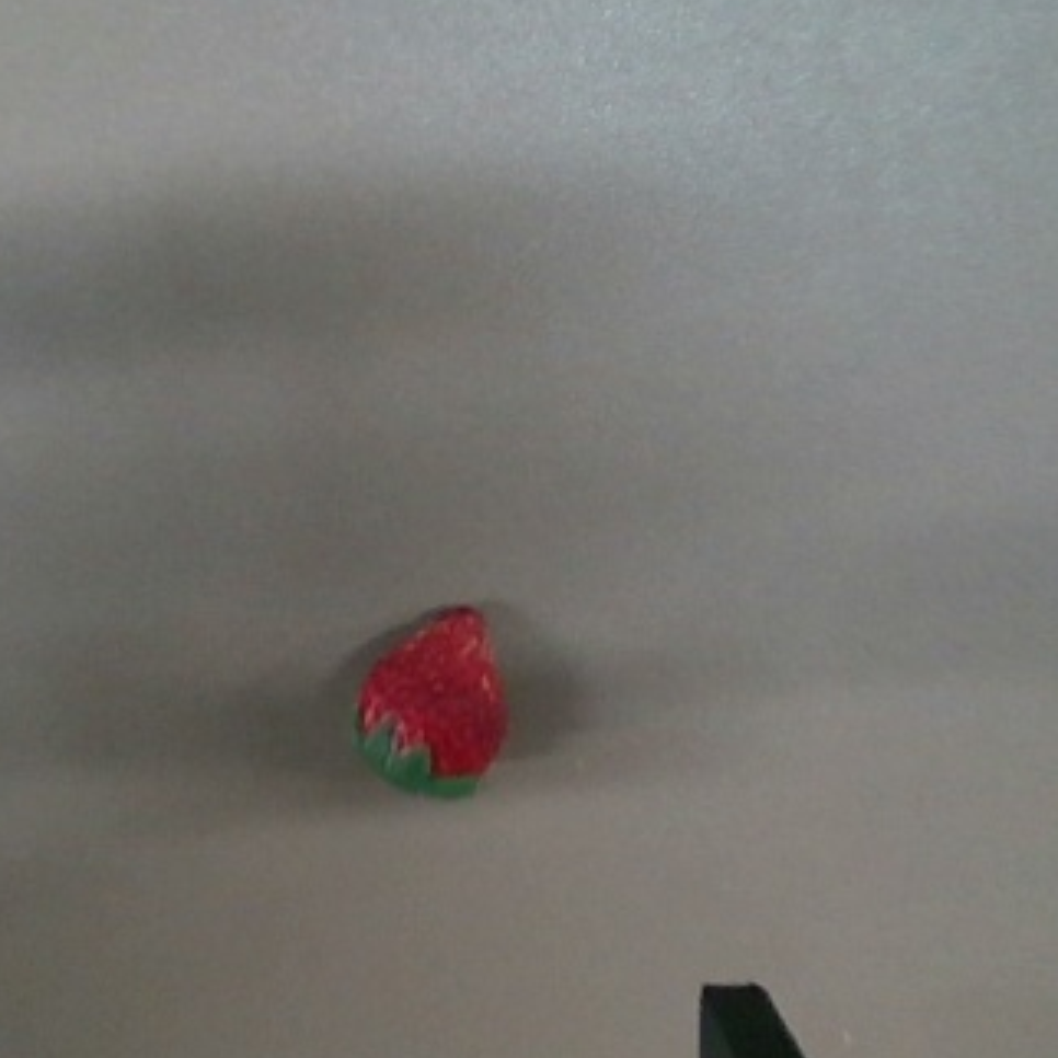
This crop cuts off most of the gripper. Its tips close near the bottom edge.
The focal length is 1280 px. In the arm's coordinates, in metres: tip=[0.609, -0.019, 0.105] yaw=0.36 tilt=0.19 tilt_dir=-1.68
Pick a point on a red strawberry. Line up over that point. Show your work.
Red strawberry: at (428, 694)
Spot straight below the gripper: (394, 715)
Gap right in the image ≈ 0.006 m
Gap up in the image ≈ 0.003 m
Image right, in the arm's axes = (cos(yaw), sin(yaw)) = (cos(0.36), sin(0.36)) = (0.936, 0.352)
Image up, in the arm's axes = (-sin(yaw), cos(yaw)) = (-0.352, 0.936)
Move = gap right × image right + gap up × image up = 0.006 × (0.936, 0.352) + 0.003 × (-0.352, 0.936) = (0.005, 0.005) m
Goal = tip + move = (0.609, -0.019) + (0.005, 0.005) = (0.614, -0.014) m
Distance to move = √(0.005² + 0.005²) = 0.007 m
Lined up to begin with (within 0.02 m)? 0.007 < 0.02, so yes
